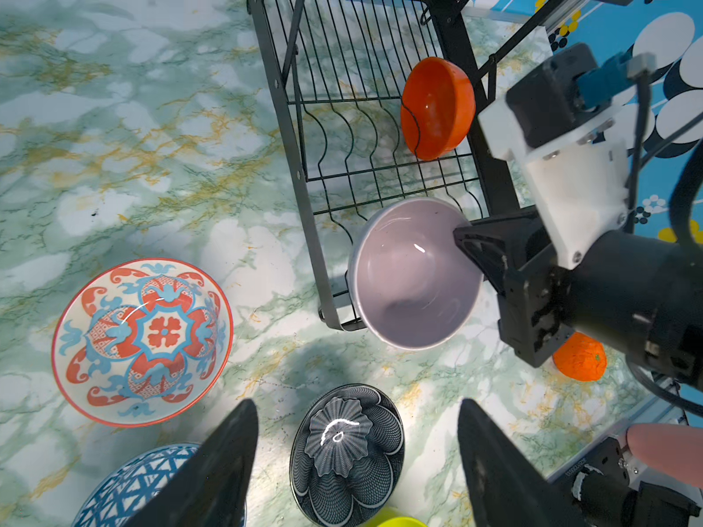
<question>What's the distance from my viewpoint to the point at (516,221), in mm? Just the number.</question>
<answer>195</answer>
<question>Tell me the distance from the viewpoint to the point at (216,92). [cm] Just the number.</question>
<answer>33.3</answer>
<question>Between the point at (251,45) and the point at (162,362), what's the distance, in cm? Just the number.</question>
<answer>35.3</answer>
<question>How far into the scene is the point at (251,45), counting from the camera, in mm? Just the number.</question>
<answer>354</answer>
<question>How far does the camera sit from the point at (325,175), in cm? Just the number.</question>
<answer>37.1</answer>
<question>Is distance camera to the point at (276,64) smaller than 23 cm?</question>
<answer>No.</answer>
